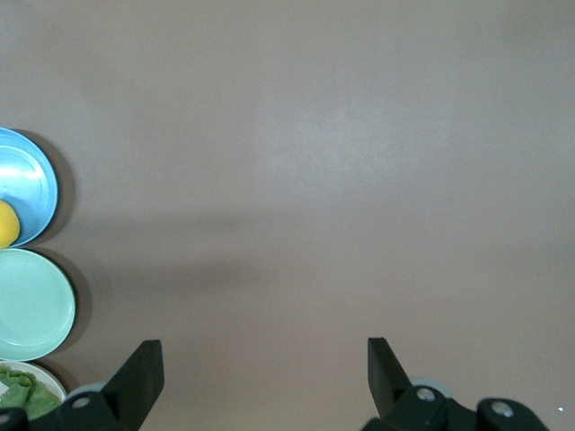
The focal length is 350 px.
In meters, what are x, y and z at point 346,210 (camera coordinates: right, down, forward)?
(0.098, -0.011, 0.601)

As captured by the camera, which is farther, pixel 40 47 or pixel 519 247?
pixel 519 247

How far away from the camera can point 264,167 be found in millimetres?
589

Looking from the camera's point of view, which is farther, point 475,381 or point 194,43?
point 475,381

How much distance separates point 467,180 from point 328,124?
261 millimetres

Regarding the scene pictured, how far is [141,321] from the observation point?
61.7cm

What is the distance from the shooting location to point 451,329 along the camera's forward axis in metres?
0.63

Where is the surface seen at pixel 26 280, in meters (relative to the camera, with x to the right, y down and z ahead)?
(-0.454, 0.110, 0.594)

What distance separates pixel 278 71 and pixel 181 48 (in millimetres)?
163

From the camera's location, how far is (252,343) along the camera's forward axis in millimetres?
626

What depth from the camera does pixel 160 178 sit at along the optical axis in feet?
1.93

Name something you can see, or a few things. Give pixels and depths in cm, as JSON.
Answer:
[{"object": "empty mint-green plate", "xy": [31, 304], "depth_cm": 60.0}]

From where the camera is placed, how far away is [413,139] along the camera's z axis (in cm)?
58.9

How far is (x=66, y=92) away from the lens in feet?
1.85

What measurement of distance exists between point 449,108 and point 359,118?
154 mm

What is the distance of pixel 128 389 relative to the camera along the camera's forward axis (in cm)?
11.6

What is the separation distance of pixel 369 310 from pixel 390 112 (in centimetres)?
34.6
